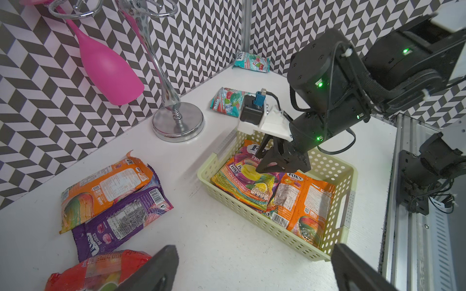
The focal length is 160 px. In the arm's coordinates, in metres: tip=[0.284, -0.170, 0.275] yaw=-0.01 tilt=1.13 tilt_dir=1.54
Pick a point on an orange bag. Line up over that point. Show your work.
Orange bag: pixel (110, 184)
Where the gripper would land: (238, 276)
Gap right in the image ≈ -0.268 m
Gap up in the image ≈ 0.143 m
Image right, in the arm's axes = (cos(yaw), sin(yaw)) = (cos(-0.01), sin(-0.01)) = (1.000, -0.010)
Image up, in the arm's axes = (-sin(yaw), cos(yaw)) = (0.010, 1.000)
Move = gap right × image right + gap up × image up = -0.268 × (1.000, -0.010) + 0.143 × (0.010, 1.000) = (-0.267, 0.146) m
Target = tip + move = (0.284, -0.170) + (-0.267, 0.146) = (0.017, -0.024) m
Distance to move = √((-0.267)² + 0.146²) = 0.304 m
Lined up to begin with (within 0.02 m)? 0.304 ≥ 0.02, so no
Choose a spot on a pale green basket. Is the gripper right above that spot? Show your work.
Pale green basket: pixel (330, 170)
Where the gripper would land: (238, 276)
Gap right in the image ≈ 0.214 m
Gap up in the image ≈ 0.195 m
Image right, in the arm's axes = (cos(yaw), sin(yaw)) = (cos(-0.01), sin(-0.01)) = (1.000, -0.010)
Image up, in the arm's axes = (-sin(yaw), cos(yaw)) = (0.010, 1.000)
Move = gap right × image right + gap up × image up = 0.214 × (1.000, -0.010) + 0.195 × (0.010, 1.000) = (0.216, 0.193) m
Target = tip + move = (0.284, -0.170) + (0.216, 0.193) = (0.500, 0.023) m
Distance to move = √(0.216² + 0.193²) = 0.290 m
Lined up (within 0.02 m)? 0.290 ≥ 0.02, so no
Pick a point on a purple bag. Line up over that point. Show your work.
Purple bag: pixel (99, 235)
Where the gripper would land: (238, 276)
Gap right in the image ≈ -0.263 m
Gap up in the image ≈ 0.057 m
Image right, in the arm's axes = (cos(yaw), sin(yaw)) = (cos(-0.01), sin(-0.01)) = (1.000, -0.010)
Image up, in the arm's axes = (-sin(yaw), cos(yaw)) = (0.010, 1.000)
Move = gap right × image right + gap up × image up = -0.263 × (1.000, -0.010) + 0.057 × (0.010, 1.000) = (-0.262, 0.060) m
Target = tip + move = (0.284, -0.170) + (-0.262, 0.060) = (0.022, -0.110) m
Distance to move = √((-0.262)² + 0.060²) = 0.269 m
Lined up to begin with (within 0.02 m)? 0.269 ≥ 0.02, so no
